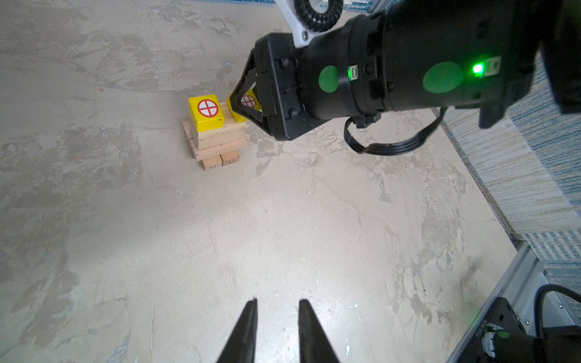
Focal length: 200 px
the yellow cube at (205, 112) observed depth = 21 centimeters
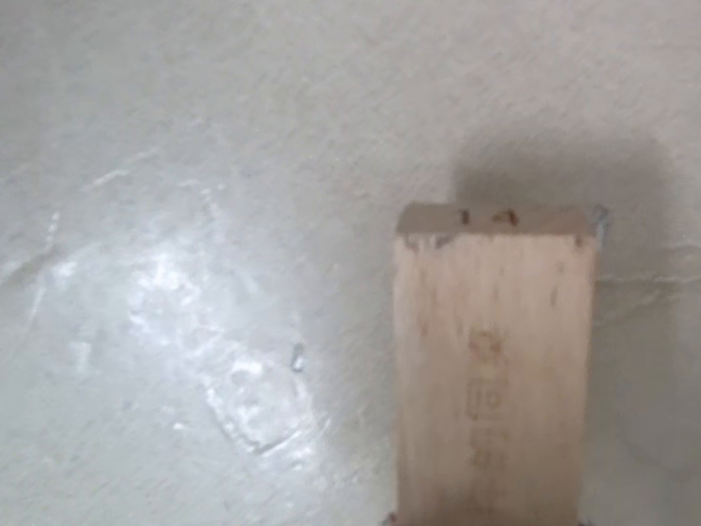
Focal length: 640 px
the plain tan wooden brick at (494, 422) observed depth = 8 centimeters
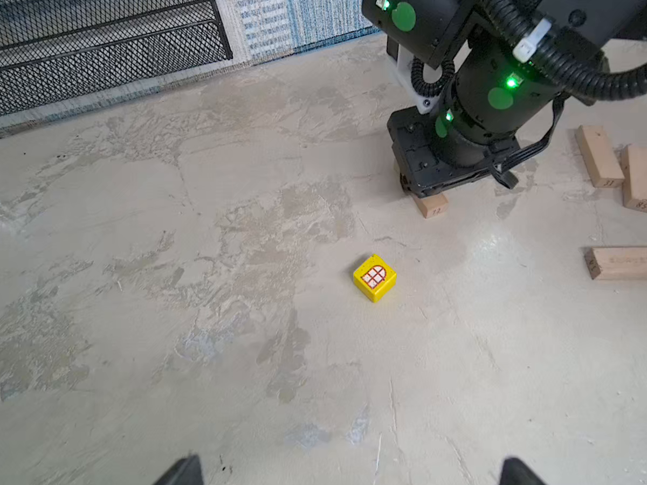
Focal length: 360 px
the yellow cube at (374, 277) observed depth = 32 centimeters
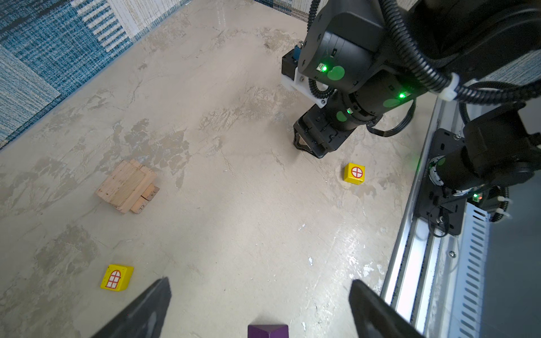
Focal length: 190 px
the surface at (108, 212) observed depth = 33 centimeters
